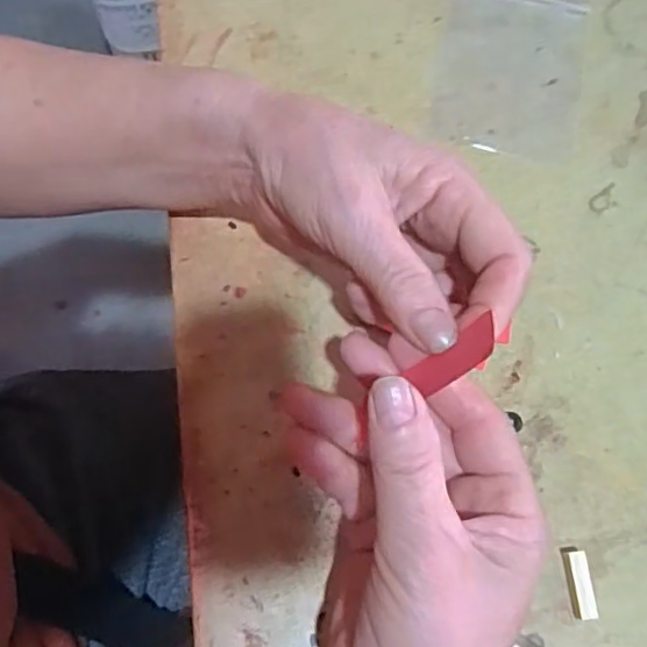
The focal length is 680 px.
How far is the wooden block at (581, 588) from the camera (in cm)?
28.1
